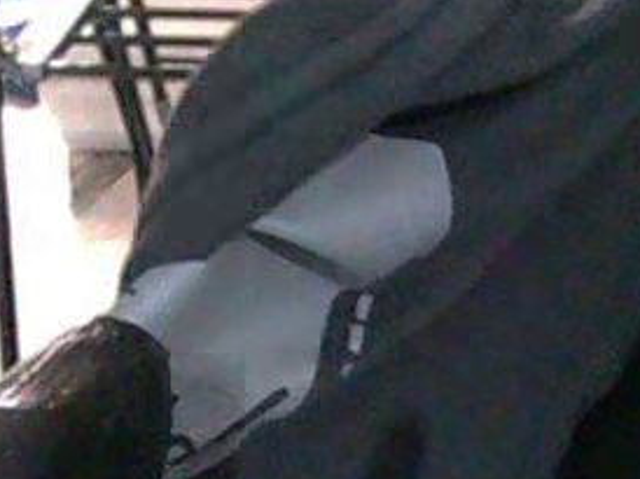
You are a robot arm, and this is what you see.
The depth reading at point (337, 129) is 158 mm.
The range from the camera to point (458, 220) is 194 mm.
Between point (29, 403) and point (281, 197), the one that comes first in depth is point (29, 403).
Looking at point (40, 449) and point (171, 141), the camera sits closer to point (40, 449).
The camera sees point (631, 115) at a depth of 217 mm.
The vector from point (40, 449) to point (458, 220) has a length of 132 mm.
